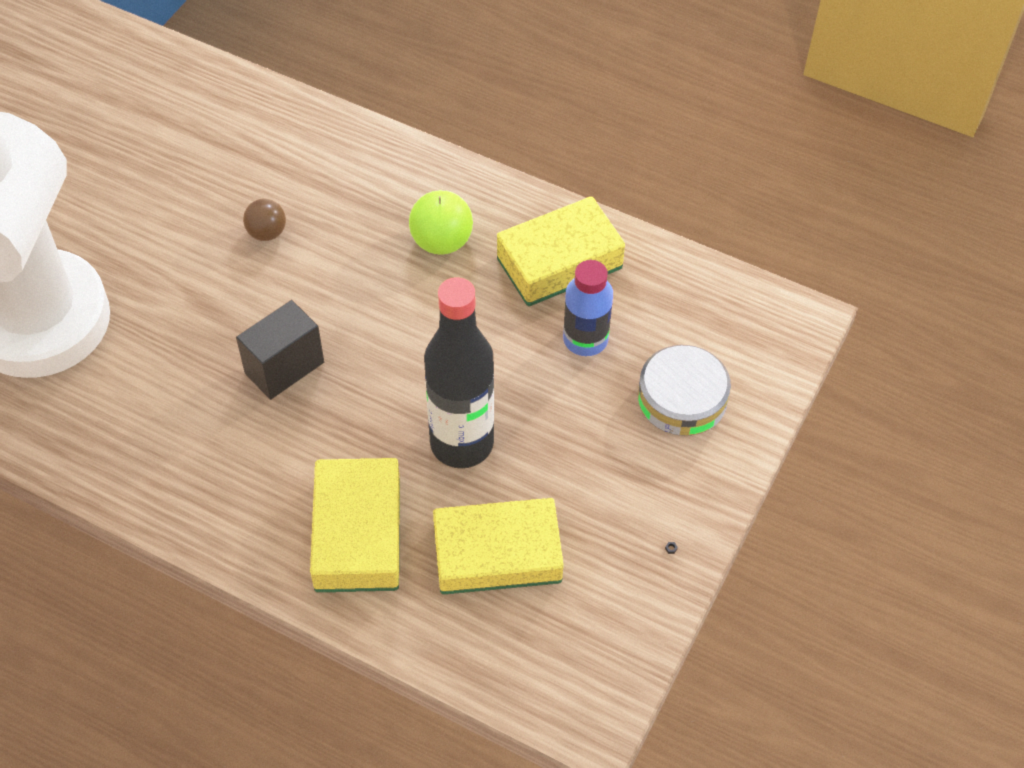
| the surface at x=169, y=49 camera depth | 1.71 m |
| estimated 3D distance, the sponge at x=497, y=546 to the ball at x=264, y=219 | 0.43 m |
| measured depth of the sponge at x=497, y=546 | 1.34 m |
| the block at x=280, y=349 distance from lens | 1.41 m |
